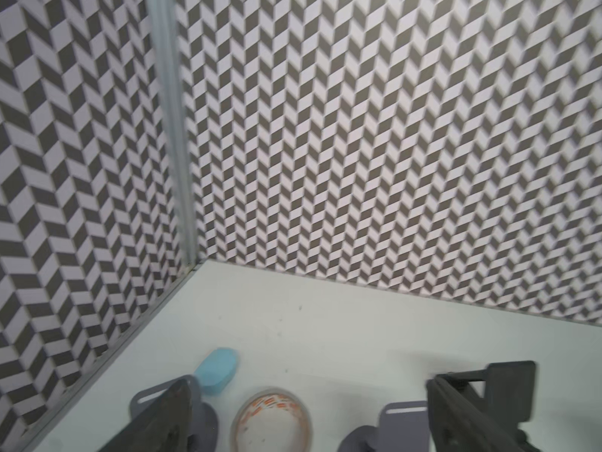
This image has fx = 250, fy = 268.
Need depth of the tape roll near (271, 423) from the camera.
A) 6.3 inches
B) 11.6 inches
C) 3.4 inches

B

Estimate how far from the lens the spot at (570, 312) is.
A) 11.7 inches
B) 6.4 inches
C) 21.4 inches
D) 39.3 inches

C

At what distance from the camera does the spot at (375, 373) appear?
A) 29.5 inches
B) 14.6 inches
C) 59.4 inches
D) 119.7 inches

B

